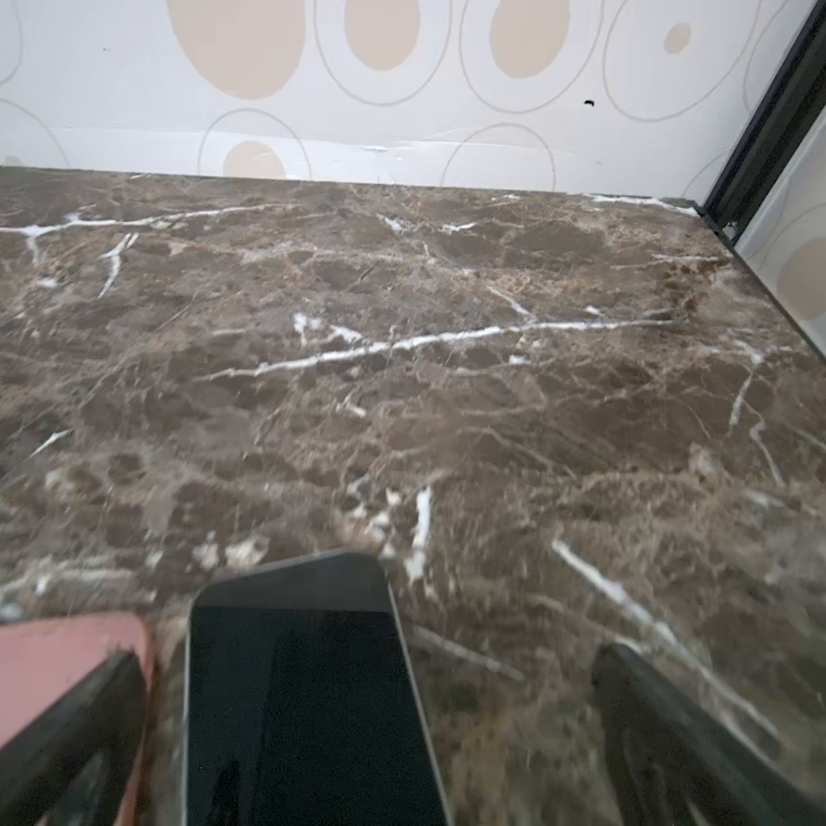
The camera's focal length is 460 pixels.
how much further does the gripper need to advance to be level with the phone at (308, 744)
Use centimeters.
1.9 centimeters
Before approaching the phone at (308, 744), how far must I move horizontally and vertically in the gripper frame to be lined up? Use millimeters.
19 millimeters to the left, 57 millimeters down
